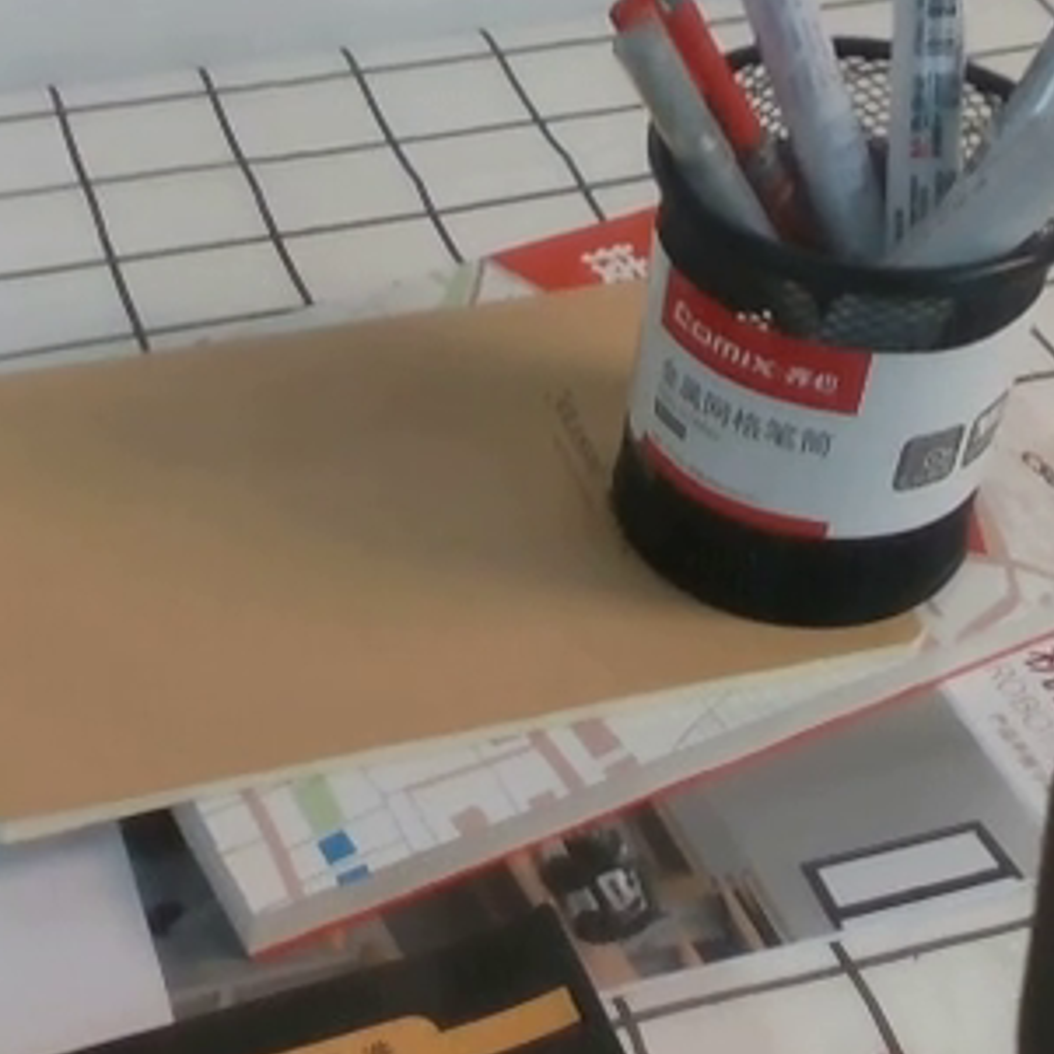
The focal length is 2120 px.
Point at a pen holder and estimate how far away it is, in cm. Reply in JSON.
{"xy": [817, 400], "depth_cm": 44.5}
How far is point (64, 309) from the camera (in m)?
0.622
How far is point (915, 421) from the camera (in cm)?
44.7
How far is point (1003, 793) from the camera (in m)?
0.483
